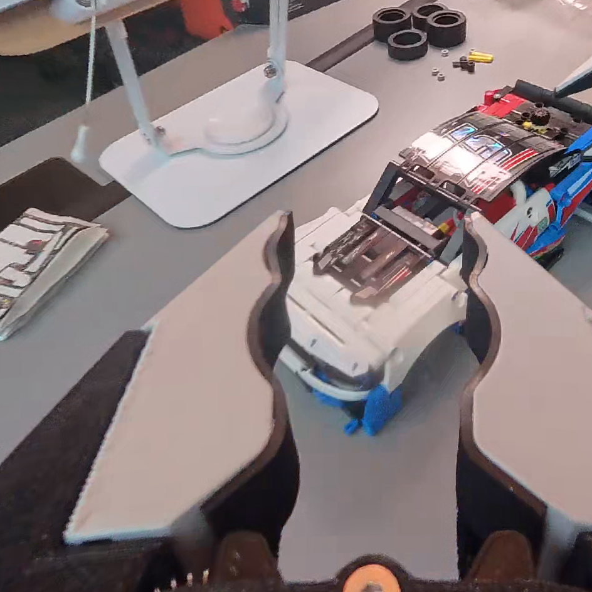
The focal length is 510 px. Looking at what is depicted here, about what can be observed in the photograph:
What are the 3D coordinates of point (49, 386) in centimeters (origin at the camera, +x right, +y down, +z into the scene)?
(-14.5, 5.3, 34.5)

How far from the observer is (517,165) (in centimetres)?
27.6

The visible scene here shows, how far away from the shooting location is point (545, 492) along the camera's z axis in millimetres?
62

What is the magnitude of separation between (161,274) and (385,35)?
36.6cm

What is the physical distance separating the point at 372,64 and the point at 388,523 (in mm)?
452

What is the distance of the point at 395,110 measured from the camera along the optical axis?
45.9cm

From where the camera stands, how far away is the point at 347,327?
10.37 inches

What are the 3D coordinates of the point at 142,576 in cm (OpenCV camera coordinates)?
(-1.6, 3.1, 6.3)

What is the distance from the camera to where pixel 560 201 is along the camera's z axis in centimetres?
28.8

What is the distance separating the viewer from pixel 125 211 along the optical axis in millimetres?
443

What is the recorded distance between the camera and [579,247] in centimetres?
31.5

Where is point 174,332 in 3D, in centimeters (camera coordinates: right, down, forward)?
(-2.1, 0.6, 9.8)

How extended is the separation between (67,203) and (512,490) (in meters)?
0.466

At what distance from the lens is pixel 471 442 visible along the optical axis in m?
0.072

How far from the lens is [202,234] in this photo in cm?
40.5
